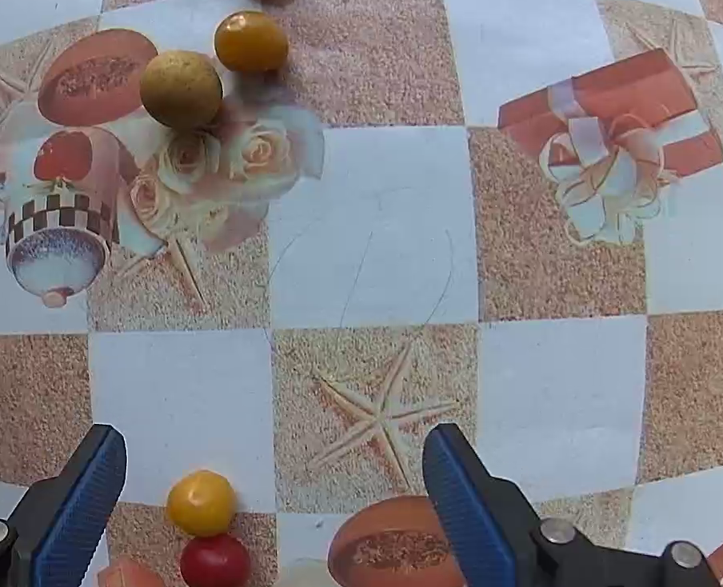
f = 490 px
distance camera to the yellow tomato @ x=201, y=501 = 5.3 in
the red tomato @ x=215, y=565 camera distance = 5.2 in
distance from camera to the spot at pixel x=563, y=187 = 6.1 in
